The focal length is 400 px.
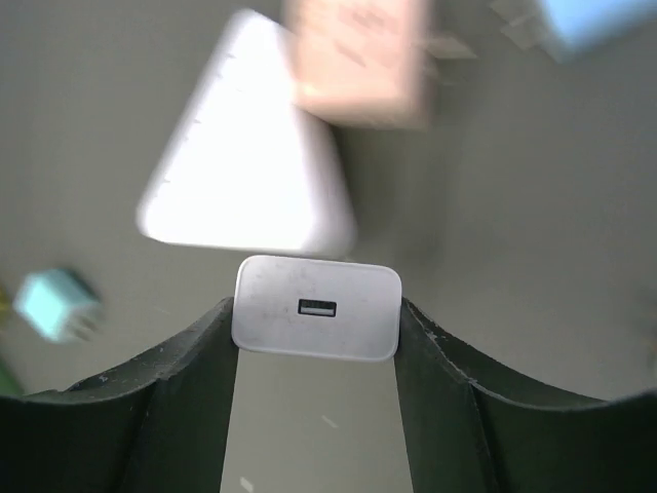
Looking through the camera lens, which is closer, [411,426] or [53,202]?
[411,426]

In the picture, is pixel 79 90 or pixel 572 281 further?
pixel 79 90

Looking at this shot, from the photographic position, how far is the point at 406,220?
23.8 centimetres

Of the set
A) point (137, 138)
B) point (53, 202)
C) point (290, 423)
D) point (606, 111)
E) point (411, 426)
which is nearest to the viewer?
point (411, 426)

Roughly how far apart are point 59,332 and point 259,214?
0.690ft

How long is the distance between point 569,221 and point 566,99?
0.063 metres

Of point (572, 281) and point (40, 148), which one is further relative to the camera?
point (40, 148)

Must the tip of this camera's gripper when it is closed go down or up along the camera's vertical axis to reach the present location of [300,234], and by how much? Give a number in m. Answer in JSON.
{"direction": "up", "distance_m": 0.028}

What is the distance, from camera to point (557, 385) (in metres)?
0.216

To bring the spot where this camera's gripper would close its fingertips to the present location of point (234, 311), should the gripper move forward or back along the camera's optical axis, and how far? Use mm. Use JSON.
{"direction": "back", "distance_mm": 23}

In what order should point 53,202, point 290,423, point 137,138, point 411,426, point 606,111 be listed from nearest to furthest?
point 411,426 < point 606,111 < point 290,423 < point 137,138 < point 53,202

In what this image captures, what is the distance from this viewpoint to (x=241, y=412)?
290 mm

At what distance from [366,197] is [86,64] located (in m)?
0.255

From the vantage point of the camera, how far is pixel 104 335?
333mm

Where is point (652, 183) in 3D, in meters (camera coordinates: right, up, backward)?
(0.159, 0.033, -0.195)

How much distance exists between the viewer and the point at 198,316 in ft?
0.973

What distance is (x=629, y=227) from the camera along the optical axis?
20.0cm

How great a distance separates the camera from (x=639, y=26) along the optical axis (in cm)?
19.2

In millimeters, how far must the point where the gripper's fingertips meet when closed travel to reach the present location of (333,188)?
84

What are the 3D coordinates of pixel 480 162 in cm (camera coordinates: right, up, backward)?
(8.4, 4.8, -22.1)

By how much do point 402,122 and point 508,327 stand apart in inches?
5.05

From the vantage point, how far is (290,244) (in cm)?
21.4

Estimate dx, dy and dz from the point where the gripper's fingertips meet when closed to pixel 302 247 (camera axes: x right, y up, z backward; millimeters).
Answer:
(-10, 22, -62)

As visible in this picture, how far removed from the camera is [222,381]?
0.366ft

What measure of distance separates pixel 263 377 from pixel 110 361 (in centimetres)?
14.6

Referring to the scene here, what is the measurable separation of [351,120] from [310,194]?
49mm

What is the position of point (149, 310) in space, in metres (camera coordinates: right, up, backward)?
(-0.140, -0.047, -0.313)
